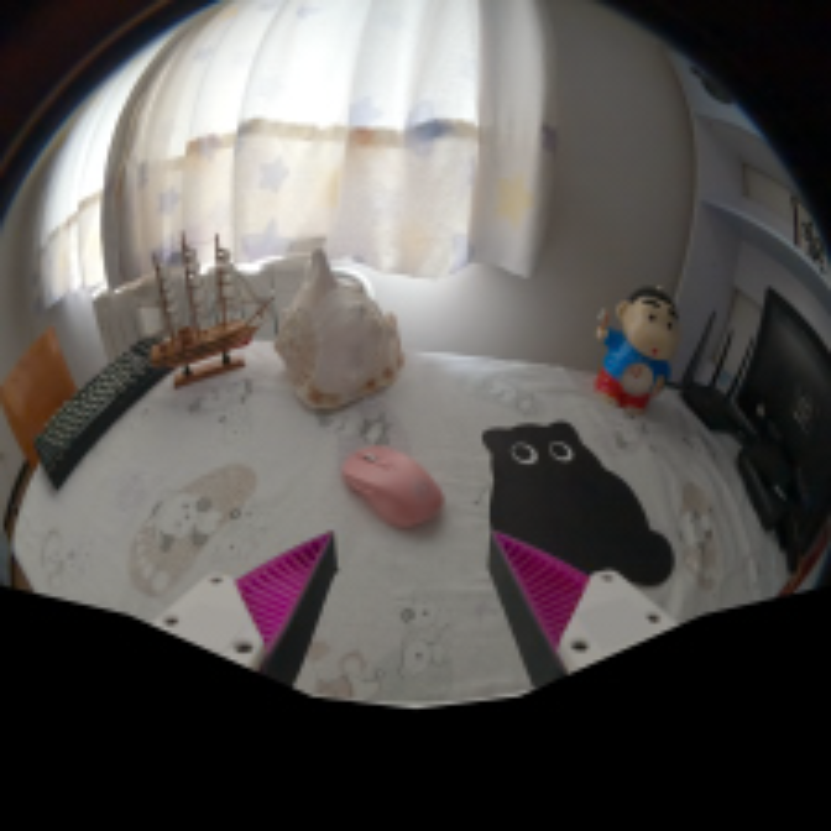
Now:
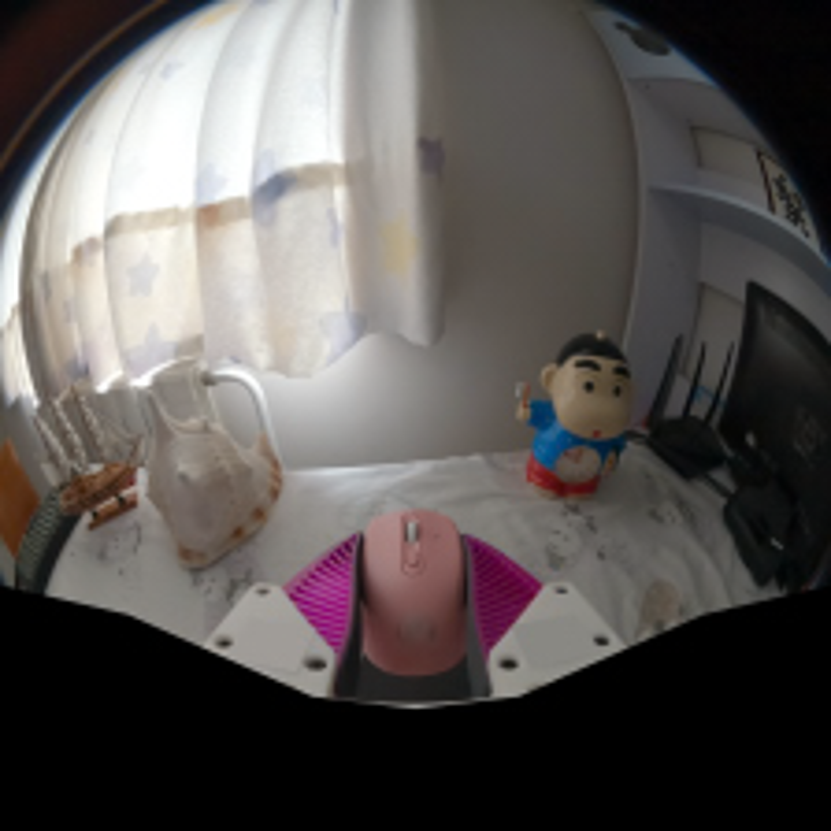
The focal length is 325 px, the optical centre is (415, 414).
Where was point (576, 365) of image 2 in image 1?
[643, 302]
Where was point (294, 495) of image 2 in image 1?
[416, 366]
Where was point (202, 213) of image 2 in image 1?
[356, 133]
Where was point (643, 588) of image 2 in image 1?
[682, 482]
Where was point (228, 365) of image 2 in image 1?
[347, 263]
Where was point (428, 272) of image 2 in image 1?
[537, 221]
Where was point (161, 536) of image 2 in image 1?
[279, 387]
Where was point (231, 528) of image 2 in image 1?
[367, 378]
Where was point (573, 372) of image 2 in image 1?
[641, 307]
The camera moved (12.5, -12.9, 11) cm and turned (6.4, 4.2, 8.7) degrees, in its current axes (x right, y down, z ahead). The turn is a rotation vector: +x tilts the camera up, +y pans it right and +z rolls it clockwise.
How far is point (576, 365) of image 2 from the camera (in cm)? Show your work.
Same point in image 1: (643, 302)
Lens distortion: too large to triangulate
Depth ~ 33.8 cm
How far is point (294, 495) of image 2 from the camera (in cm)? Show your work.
Same point in image 1: (416, 366)
Lens distortion: too large to triangulate
Depth ~ 42.6 cm
